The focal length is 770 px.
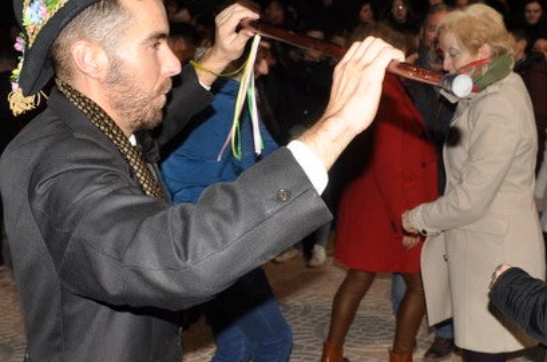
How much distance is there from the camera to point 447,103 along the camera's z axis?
4710mm

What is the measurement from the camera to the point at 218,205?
4.75 ft

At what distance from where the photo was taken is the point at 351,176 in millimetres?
4673

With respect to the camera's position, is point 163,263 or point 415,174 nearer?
point 163,263

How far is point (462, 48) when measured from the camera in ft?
11.8

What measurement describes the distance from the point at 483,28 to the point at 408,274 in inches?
61.2

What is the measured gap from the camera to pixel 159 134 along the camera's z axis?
298 centimetres

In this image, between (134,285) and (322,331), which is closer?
(134,285)

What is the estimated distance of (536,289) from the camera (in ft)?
7.68

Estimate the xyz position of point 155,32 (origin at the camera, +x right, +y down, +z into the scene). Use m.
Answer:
(-0.31, -0.39, 2.02)

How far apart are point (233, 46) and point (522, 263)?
1657 mm

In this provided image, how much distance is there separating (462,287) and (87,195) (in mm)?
2347

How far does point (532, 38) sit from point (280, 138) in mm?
3449

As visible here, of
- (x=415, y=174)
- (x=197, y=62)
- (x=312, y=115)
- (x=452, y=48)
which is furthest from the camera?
(x=312, y=115)

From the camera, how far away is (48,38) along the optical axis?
1966 millimetres

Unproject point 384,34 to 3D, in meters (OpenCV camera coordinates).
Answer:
(0.62, -0.82, 4.28)

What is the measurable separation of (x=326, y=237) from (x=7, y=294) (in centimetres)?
304

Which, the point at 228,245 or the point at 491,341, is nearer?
the point at 228,245

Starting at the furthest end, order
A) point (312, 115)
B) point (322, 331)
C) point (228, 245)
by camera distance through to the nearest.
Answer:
point (312, 115), point (322, 331), point (228, 245)

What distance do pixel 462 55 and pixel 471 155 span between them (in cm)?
49

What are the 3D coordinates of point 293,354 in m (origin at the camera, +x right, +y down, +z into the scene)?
(0.13, 1.17, 5.21)

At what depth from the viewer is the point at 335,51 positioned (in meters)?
1.88

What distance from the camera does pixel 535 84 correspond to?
7005mm
